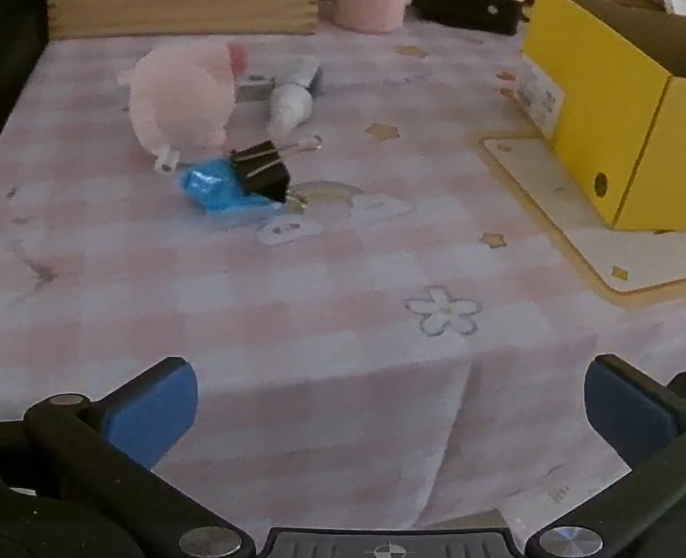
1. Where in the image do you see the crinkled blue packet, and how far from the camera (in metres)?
x=213, y=189, 0.348 m
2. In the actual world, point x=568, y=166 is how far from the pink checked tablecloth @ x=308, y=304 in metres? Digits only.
0.257
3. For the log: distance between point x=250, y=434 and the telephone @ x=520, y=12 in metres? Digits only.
not in view
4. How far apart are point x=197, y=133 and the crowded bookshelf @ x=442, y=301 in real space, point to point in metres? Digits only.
not in view
